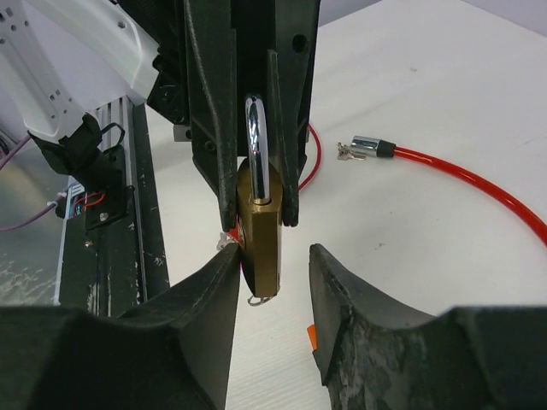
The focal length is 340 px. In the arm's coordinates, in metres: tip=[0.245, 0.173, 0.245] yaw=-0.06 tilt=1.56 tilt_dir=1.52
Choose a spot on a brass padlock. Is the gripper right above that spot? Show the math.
Brass padlock: at (259, 235)
Going straight down, the gripper lands at: (275, 250)
Error right in the image ≈ 0.003 m
Error up in the image ≈ -0.014 m, ignoring height (the point only appears above the landing spot because of the viewpoint)
Image right, in the arm's axes = (cos(yaw), sin(yaw)) = (cos(-0.06), sin(-0.06)) = (0.998, -0.060)
Image up, in the arm's axes = (-sin(yaw), cos(yaw)) = (0.060, 0.998)
Move = error right · image right + error up · image up = 0.003 · (0.998, -0.060) + (-0.014) · (0.060, 0.998) = (0.002, -0.014) m
Goal = tip + move = (0.245, 0.173) + (0.002, -0.014) = (0.247, 0.159) m
Length of the move = √(0.002² + (-0.014)²) = 0.014 m
Lined up (within 0.02 m)? 0.014 < 0.02, so yes
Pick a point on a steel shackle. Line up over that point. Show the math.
Steel shackle: at (255, 137)
Going straight down, the gripper lands at: (275, 250)
Error right in the image ≈ 0.009 m, ignoring height (the point only appears left of the landing spot because of the viewpoint)
Error up in the image ≈ 0.005 m
Image right, in the arm's axes = (cos(yaw), sin(yaw)) = (cos(-0.06), sin(-0.06)) = (0.998, -0.060)
Image up, in the arm's axes = (-sin(yaw), cos(yaw)) = (0.060, 0.998)
Move = error right · image right + error up · image up = 0.009 · (0.998, -0.060) + 0.005 · (0.060, 0.998) = (0.009, 0.004) m
Goal = tip + move = (0.245, 0.173) + (0.009, 0.004) = (0.254, 0.177) m
Length of the move = √(0.009² + 0.004²) = 0.010 m
Already lined up (within 0.02 m)? 0.010 < 0.02, so yes
